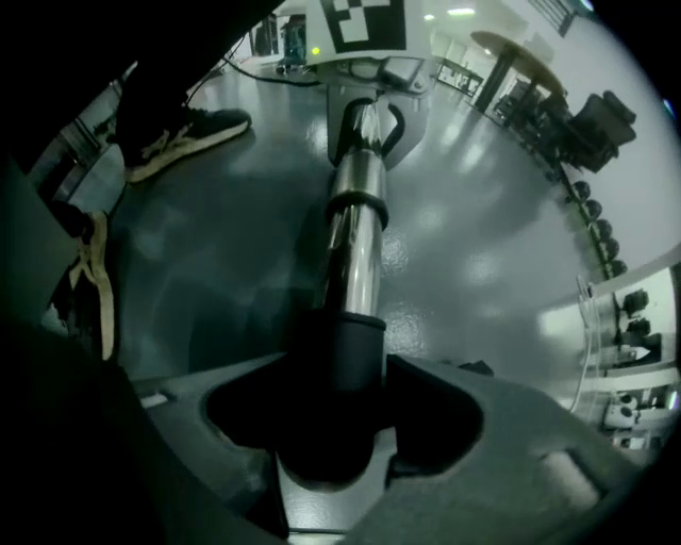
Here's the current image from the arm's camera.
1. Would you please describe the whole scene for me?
This is a fisheye view of an indoor room with a shiny grey-green floor, with a gripper at the bottom and a shiny metal tube running up the middle towards a panel with a black-and-white marker. Someone's dark shoes are visible on the left. On the right there are a round-topped table, a dark office chair and a row of dark round objects along the wall.
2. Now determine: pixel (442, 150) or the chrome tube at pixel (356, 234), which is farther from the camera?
pixel (442, 150)
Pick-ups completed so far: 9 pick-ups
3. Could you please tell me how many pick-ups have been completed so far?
So far, 9 pick-ups have been completed.
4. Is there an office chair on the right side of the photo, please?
Yes, there is.
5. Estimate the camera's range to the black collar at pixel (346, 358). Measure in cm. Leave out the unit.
6.8
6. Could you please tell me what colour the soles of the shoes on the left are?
The soles of the shoes are a cream or tan colour.
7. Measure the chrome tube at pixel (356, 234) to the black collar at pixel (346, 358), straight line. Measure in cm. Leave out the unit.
6.7
